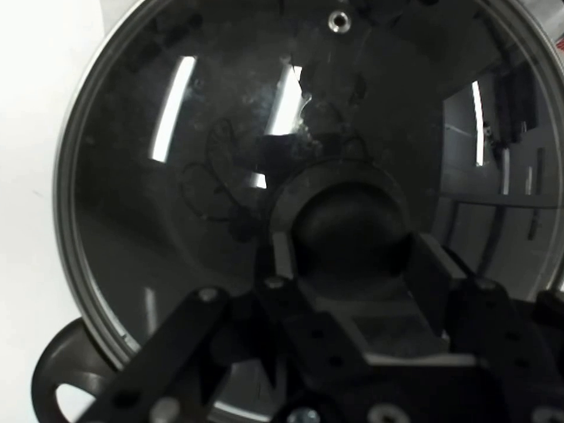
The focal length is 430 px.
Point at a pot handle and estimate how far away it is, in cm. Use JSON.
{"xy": [72, 365], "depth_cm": 22.7}
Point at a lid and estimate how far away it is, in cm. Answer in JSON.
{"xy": [258, 101], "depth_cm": 20.2}
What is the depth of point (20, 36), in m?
0.278
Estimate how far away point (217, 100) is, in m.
0.202
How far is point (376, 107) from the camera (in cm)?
20.6
